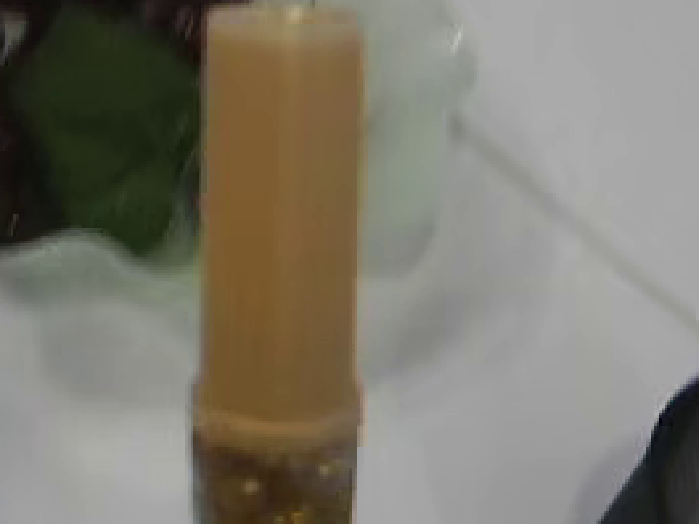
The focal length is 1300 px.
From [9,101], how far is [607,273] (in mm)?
214

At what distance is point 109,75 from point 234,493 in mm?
305

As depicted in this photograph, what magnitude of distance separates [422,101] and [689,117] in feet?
0.501

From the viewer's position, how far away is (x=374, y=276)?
0.444 metres

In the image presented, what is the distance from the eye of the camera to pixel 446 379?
1.379ft

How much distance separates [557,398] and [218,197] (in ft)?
1.114

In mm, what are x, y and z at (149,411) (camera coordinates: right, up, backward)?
(-61, -45, -390)

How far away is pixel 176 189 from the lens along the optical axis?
0.413 m

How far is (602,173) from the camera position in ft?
1.650

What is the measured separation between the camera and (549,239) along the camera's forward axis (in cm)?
47.3

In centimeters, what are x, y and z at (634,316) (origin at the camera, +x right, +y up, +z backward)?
(9.8, -1.9, -45.7)

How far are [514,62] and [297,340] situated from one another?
45.1 centimetres

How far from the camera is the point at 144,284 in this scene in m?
0.386

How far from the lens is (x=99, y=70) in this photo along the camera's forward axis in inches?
15.38

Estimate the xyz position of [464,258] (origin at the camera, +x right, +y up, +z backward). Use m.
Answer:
(0.040, 0.001, -0.459)

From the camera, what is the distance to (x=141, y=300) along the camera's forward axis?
1.330ft

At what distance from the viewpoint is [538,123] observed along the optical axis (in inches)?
20.22
